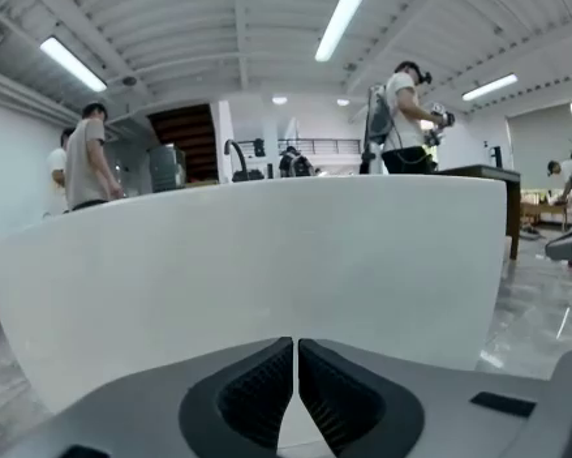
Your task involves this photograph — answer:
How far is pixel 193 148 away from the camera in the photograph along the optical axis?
385.7 cm

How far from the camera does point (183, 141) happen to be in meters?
3.69

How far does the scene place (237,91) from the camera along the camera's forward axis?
286.1cm

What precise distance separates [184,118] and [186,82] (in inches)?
31.01

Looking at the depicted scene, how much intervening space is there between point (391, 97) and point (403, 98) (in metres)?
0.09

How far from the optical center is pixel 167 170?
311.7 centimetres

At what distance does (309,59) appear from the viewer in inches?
97.18

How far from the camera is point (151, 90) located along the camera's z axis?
8.353 feet

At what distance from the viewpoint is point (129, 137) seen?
11.103 ft

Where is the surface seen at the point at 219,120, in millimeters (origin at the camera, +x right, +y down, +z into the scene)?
(-1186, -1937, 3227)

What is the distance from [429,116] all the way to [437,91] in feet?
11.75

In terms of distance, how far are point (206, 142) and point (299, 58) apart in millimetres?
2410

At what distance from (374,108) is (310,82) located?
2.57m

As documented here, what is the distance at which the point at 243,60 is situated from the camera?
221.2 cm

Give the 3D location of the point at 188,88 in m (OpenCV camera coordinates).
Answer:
(-1.605, -2.324, 2.710)

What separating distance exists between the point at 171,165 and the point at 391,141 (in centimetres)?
337.0

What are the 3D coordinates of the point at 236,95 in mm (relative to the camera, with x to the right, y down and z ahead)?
(-829, -2217, 2929)

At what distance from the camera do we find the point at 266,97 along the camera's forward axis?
9.840 feet
